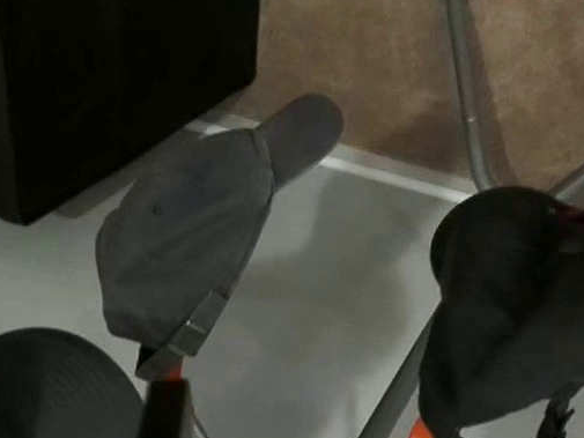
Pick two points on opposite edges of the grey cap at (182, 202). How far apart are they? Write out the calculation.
Actual size ≈ 9.7 cm
Edge pixels: (142, 175), (252, 249)
Size in pixels = sqrt((252 - 142)^2 + (249 - 175)^2) = 133 px
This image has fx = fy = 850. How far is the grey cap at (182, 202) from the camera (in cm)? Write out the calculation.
Depth = focal length * actual size / size in pixels = 850 * 9.7 / 133 = 62.0 cm
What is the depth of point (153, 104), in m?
1.469
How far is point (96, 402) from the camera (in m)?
0.480
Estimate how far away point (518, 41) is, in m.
1.492
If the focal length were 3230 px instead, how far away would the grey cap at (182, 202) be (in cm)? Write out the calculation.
Depth = focal length * actual size / size in pixels = 3230 * 9.7 / 133 = 235.6 cm
